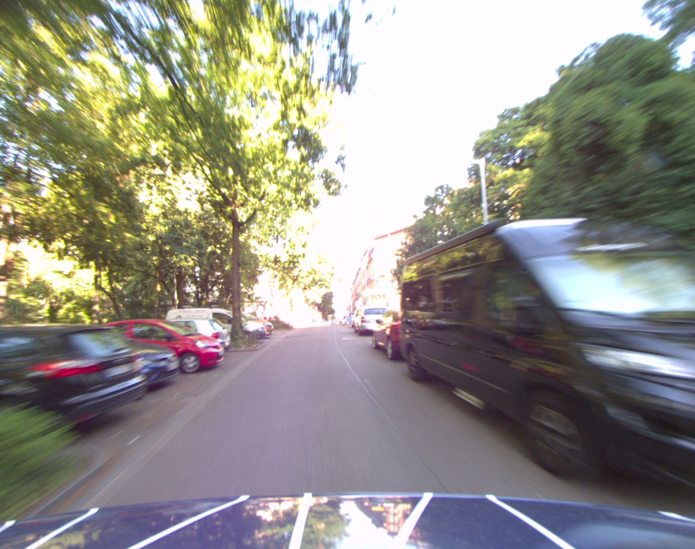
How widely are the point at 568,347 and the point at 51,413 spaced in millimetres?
5199

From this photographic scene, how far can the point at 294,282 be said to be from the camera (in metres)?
39.5

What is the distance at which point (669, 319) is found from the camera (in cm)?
356

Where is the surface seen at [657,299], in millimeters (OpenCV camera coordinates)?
(2985, 269, 3826)

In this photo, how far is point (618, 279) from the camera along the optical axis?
3.92 m

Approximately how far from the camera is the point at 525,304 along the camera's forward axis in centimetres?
390

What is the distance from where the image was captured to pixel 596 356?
2.85 meters

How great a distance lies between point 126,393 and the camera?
177 inches

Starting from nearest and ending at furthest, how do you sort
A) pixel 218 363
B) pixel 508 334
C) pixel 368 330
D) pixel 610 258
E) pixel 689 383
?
1. pixel 689 383
2. pixel 508 334
3. pixel 610 258
4. pixel 218 363
5. pixel 368 330

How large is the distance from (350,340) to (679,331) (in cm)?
1366

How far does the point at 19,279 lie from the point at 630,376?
20522mm

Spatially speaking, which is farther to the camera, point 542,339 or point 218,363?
point 218,363

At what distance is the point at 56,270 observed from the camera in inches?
1468

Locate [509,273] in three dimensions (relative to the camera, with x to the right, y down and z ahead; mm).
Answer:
(1660, 9, 3944)

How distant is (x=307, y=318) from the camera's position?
4021 centimetres

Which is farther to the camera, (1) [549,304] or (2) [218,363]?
(2) [218,363]

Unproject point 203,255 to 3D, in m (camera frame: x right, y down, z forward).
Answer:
(-10.28, -1.33, 24.54)

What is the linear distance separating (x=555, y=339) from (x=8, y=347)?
574 cm

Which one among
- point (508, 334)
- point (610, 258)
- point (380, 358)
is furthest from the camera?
point (380, 358)

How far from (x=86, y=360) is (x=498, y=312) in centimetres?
506

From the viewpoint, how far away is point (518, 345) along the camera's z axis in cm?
343

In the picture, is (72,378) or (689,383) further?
(72,378)

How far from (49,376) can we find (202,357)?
5.11m
